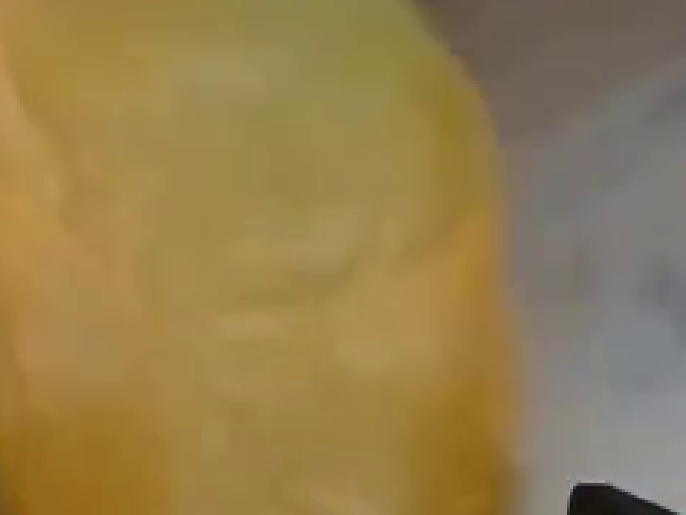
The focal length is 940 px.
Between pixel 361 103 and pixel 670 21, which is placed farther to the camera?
pixel 670 21

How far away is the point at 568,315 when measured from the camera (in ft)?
0.41

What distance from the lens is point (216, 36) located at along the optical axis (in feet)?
0.27

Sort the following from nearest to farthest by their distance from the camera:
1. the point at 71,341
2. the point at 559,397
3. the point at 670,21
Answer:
the point at 71,341 < the point at 670,21 < the point at 559,397

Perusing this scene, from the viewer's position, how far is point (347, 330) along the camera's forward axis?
84mm

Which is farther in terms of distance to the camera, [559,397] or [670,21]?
[559,397]

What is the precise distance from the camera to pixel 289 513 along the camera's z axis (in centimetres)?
8.4

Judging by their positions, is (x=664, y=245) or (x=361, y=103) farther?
(x=664, y=245)

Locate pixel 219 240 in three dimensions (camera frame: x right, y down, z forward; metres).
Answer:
(-0.011, -0.001, 0.080)

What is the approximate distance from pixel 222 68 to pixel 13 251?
2.4 cm

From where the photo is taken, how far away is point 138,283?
0.260 ft

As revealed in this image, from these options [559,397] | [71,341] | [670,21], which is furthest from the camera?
[559,397]

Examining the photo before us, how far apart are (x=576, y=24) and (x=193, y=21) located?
0.149 ft

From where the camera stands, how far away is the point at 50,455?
0.260 feet

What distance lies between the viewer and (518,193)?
11.7cm

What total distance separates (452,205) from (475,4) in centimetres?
2.8

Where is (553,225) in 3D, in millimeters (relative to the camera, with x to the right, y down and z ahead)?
(24, -3, 119)

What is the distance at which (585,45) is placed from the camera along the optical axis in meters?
0.11

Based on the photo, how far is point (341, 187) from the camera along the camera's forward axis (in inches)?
3.30

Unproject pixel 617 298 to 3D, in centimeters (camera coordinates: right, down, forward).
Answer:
(3.3, 0.5, 12.4)

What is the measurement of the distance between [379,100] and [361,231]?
1.2cm
